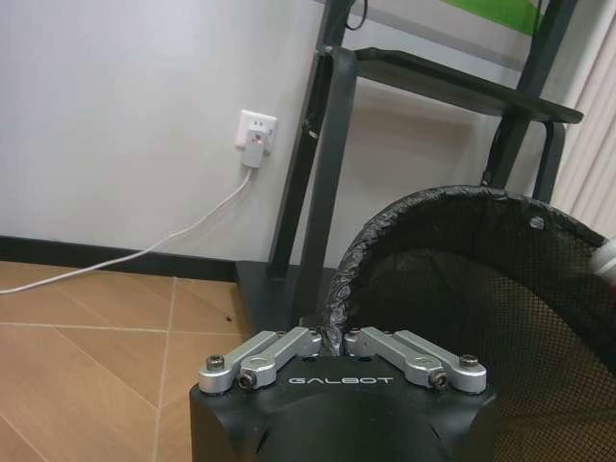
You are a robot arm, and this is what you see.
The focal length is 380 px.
1. How far away does the wall socket at 256,118 sit from the point where this was shot in cm? Number only.
86.8
2. Guess how far the surface at 554,283 is from the lens. Use cm. Number only.
24.1
3. Estimate the camera's range to the surface at 287,261. Use cm. Number only.
87.5
4. does the camera sit more than 19 cm from the surface at 458,384
Answer yes or no.
no
5. What depth does the camera see the surface at 39,311 at in cm? Number only.
71.6
6. Which is closer: the surface at 219,410, the surface at 270,87?
surface at 219,410
7. dist the wall socket at 256,118 to the surface at 554,283 in cm? Number only.
74.9
8. Is the surface at 238,234 less than 140 cm out from the lens? Answer yes or no.
yes
